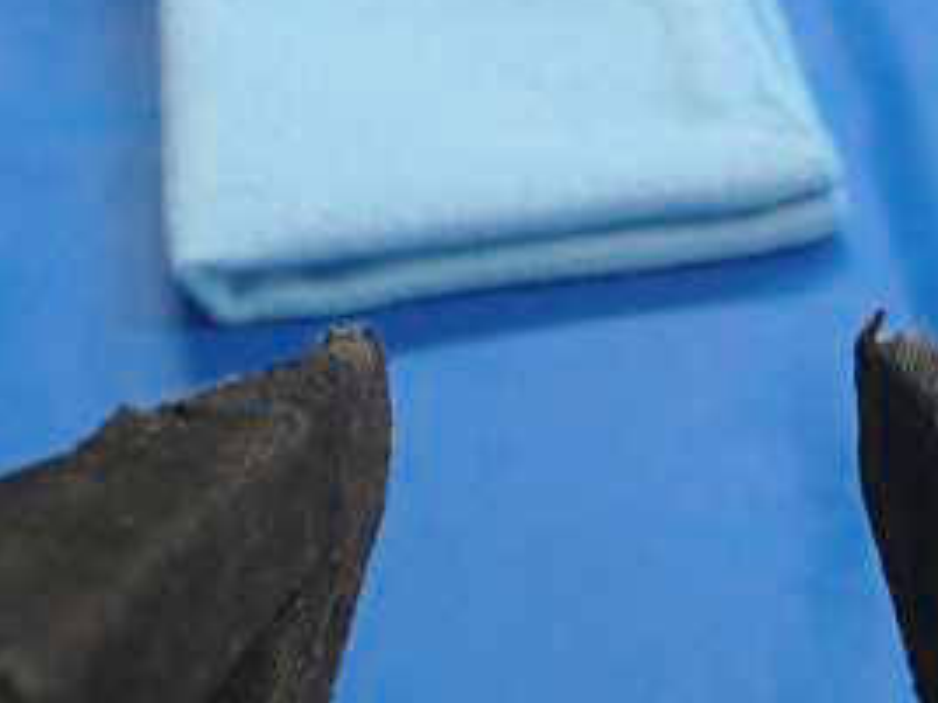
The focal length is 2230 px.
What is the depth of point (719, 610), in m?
0.41
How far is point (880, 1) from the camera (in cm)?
54.1
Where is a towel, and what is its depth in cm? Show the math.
Pixel: (488, 64)
Opposite edges: (164, 89), (788, 31)
Apparent size = sqrt((788 - 164)^2 + (89 - 31)^2) = 627 px
True size ≈ 14.4 cm
Distance = focal length * true size / apparent size = 2230 * 14.4 / 627 = 51.2 cm
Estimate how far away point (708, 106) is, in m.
0.49
